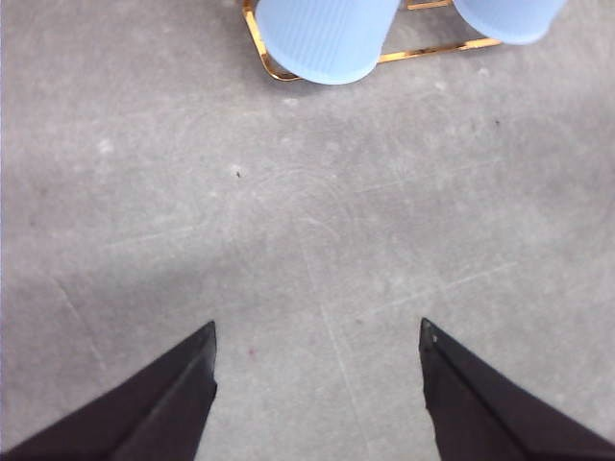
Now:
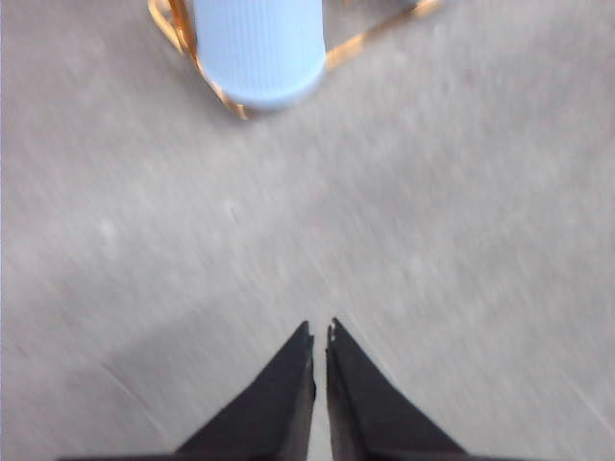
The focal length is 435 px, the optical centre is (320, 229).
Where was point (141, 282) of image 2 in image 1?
[125, 213]
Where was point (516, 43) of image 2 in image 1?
[546, 111]
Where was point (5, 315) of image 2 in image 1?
out of view
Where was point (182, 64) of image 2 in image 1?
[231, 14]
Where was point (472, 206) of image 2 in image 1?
[465, 246]
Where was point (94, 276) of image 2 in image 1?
[78, 191]
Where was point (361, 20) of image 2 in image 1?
[416, 39]
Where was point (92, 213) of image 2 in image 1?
[95, 128]
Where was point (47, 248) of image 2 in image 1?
[37, 146]
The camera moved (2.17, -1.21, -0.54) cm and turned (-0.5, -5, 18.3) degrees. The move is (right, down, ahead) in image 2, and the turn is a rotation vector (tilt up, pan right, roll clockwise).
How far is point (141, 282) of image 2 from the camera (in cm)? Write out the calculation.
Same point in image 1: (125, 213)
Lens distortion: small
Without the rotation = (125, 213) rotated by (0.5, 5, -18.3) degrees = (172, 264)
Disparity in x = 172 - 141 = 31 px
Pixels from centre = 172 - 320 = -148 px
Depth = (focal length * move right - pixels from centre * move ahead) / disparity = (435 * 2.17 - (-148) * (-0.54)) / 31 = (943.95 - 79.92) / 31 = 864.03 / 31 = 27.9 cm
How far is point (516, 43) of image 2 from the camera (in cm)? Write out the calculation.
Same point in image 1: (546, 111)
Lens distortion: small
Without the rotation = (546, 111) rotated by (0.5, 5, -18.3) degrees = (544, 27)
Disparity in x = 544 - 516 = 28 px
Pixels from centre = 544 - 320 = 224 px
Depth = (focal length * move right - pixels from centre * move ahead) / disparity = (435 * 2.17 - 224 * (-0.54)) / 28 = (943.95 - (-120.96)) / 28 = 1064.91 / 28 = 38.0 cm
